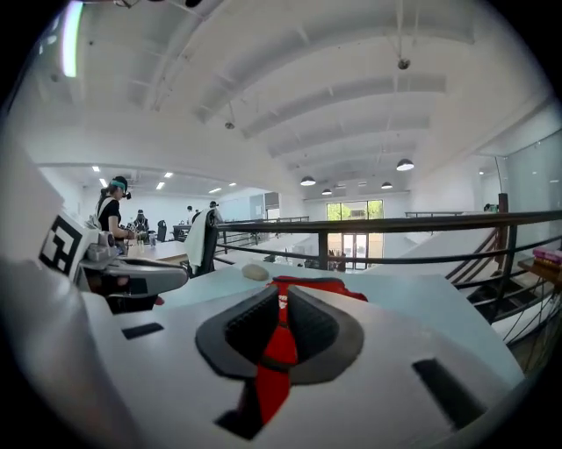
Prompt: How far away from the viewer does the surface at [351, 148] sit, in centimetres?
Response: 425.3 centimetres

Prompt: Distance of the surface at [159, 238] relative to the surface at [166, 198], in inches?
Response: 193.0 inches

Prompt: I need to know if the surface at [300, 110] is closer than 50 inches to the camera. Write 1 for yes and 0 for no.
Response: 0

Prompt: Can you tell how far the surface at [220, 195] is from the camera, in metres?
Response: 7.404 metres

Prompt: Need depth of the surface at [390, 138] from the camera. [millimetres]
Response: 3222 millimetres

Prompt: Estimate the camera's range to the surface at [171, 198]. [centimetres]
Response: 589.5 centimetres

